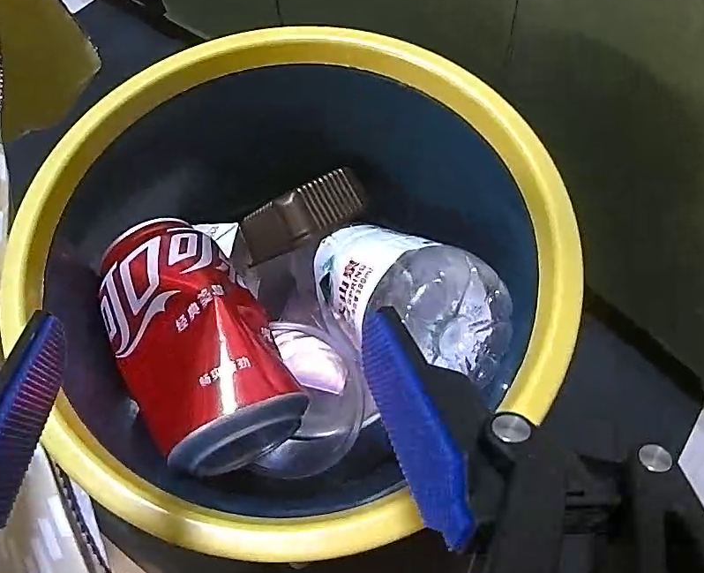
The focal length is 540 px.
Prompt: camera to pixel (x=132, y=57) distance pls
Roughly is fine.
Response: 1145 millimetres

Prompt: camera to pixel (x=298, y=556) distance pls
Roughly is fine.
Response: 154 millimetres

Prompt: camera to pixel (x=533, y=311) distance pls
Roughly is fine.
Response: 207 millimetres

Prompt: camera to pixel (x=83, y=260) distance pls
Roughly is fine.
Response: 236 millimetres

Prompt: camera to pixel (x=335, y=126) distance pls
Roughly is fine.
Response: 284 millimetres

